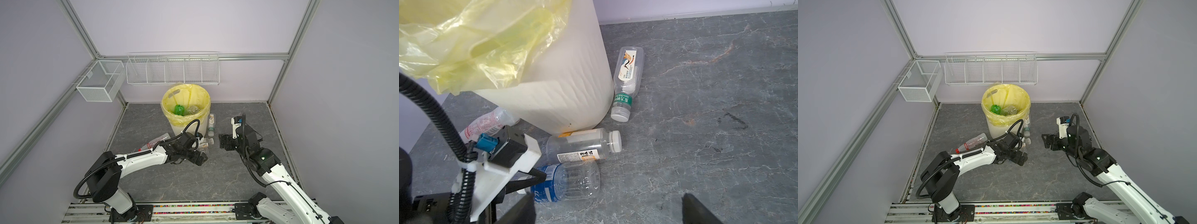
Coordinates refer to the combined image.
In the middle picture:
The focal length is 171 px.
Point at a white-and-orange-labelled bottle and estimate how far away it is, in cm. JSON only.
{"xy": [583, 145], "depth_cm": 32.8}
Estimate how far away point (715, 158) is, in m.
0.312
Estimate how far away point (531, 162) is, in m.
0.198
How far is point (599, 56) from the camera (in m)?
0.303
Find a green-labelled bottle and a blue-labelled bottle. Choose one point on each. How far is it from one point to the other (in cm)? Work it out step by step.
Green-labelled bottle: pixel (625, 83), depth: about 37.4 cm
Blue-labelled bottle: pixel (570, 183), depth: about 31.7 cm
Gap in the image plane: about 21.0 cm
Depth gap = 37.4 - 31.7 = 5.7 cm
Distance = sqrt(gap in the image plane^2 + depth gap^2) = sqrt(21.0^2 + 5.7^2) = 21.8 cm
